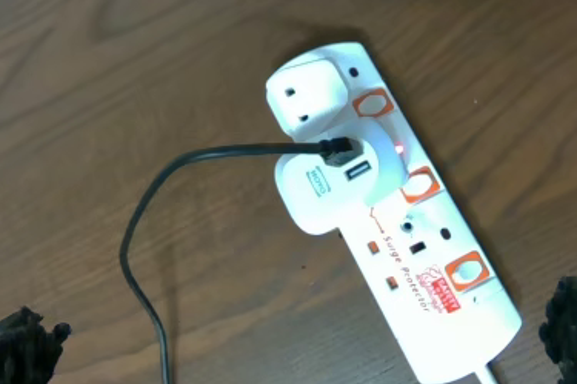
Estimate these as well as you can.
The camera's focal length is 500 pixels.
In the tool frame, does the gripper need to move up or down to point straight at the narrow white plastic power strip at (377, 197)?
down
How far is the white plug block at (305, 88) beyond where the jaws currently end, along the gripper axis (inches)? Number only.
9
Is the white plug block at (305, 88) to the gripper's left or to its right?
right
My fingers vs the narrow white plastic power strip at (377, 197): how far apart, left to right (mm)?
right 51
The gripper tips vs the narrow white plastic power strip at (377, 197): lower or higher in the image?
lower
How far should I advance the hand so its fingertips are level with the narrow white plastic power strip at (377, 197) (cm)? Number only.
16
